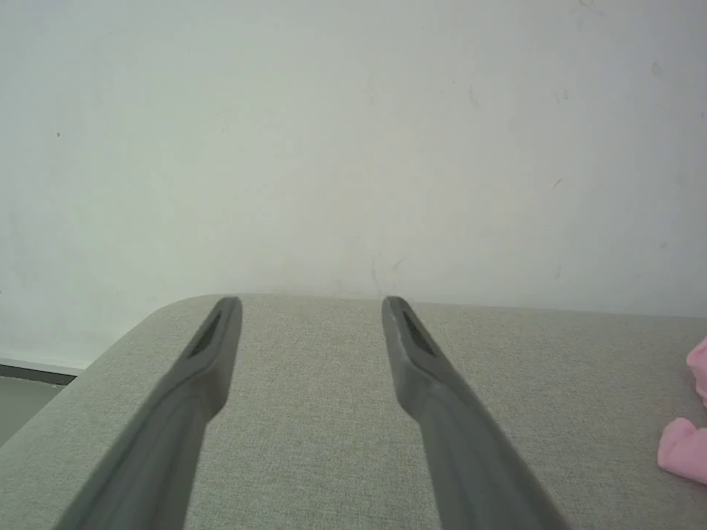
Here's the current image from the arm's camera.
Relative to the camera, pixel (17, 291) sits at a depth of 0.742 m.
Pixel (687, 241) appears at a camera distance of 0.497 m.
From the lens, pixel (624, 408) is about 0.276 m away.
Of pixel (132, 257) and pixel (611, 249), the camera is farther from pixel (132, 257).
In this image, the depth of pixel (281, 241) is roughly 0.589 m.
